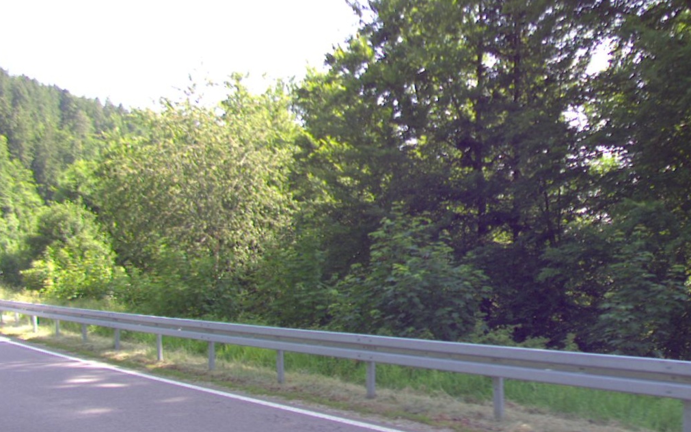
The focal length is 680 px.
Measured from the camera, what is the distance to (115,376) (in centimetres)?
1109

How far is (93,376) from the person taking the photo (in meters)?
11.3

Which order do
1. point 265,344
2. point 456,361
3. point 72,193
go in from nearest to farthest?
point 456,361
point 265,344
point 72,193

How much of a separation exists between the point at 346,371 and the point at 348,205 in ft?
55.9

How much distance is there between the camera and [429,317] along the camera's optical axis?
38.0 feet

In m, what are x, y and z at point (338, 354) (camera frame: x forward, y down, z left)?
(8.59, 1.69, 0.07)

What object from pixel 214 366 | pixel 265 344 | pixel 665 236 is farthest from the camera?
pixel 665 236

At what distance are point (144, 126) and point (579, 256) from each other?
30.8 m

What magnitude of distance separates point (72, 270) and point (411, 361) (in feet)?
91.5

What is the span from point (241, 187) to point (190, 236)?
6592 mm

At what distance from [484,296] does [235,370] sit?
455cm

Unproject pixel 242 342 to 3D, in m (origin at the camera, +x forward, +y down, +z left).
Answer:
(10.38, 1.83, 1.49)

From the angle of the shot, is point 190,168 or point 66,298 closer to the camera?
point 66,298

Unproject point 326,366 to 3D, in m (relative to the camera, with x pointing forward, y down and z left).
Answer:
(11.91, 2.55, 0.31)

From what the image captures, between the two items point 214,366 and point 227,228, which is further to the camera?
point 227,228

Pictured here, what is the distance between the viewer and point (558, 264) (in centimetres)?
2042

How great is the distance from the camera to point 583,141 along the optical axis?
18.0 metres

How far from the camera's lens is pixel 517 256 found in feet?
69.3

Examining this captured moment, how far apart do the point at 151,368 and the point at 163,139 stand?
28.2 metres

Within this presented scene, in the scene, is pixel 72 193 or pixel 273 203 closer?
pixel 273 203

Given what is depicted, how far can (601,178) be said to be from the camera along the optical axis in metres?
18.9

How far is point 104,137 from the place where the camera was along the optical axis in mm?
40876

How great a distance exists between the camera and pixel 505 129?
73.0 ft
